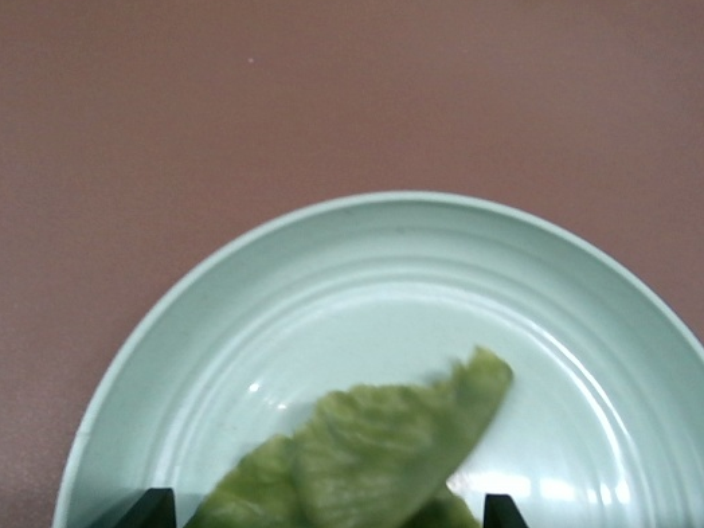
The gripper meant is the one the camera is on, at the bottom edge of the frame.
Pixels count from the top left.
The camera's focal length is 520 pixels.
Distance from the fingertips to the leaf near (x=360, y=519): 20 millimeters.
